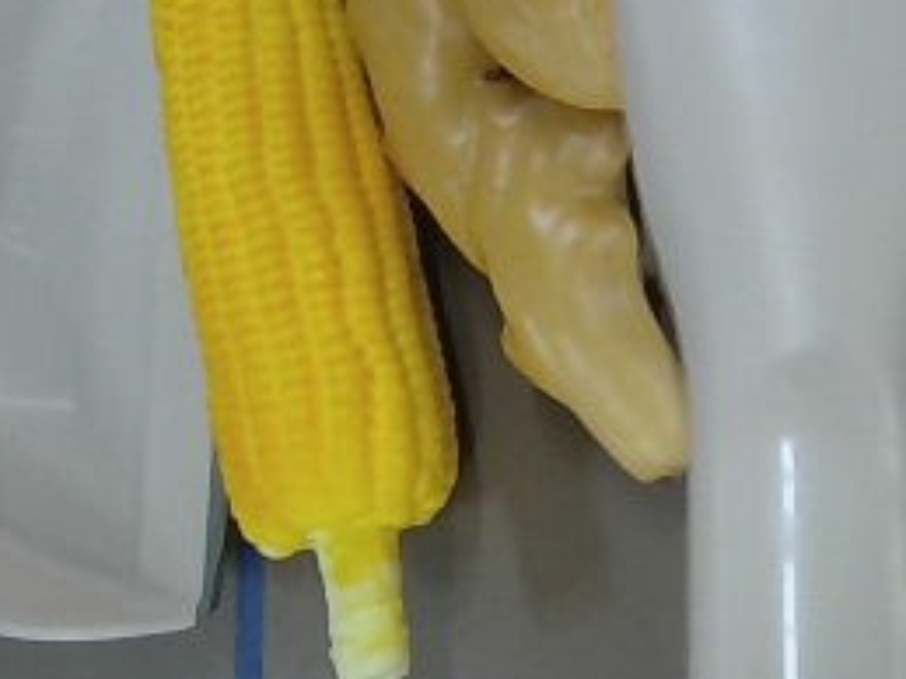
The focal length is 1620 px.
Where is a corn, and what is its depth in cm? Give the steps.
Pixel: (313, 316)
Opposite edges: (179, 228), (395, 185)
Apparent span = sqrt((395 - 179)^2 + (228 - 185)^2) = 220 px
Real span: about 4.5 cm
Distance from the camera = focal length * real span / apparent span = 1620 * 4.5 / 220 = 33.1 cm
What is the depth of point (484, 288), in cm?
34.9
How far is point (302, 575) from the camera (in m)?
0.387
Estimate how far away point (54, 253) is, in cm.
42.4
